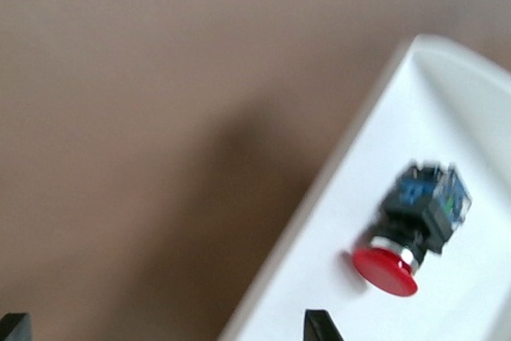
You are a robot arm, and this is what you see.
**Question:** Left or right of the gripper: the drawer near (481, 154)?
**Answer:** right

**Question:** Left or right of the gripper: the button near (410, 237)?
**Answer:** right

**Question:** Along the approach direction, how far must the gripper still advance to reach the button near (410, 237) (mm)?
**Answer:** 128 mm

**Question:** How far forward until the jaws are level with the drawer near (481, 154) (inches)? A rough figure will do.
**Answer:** 7 in

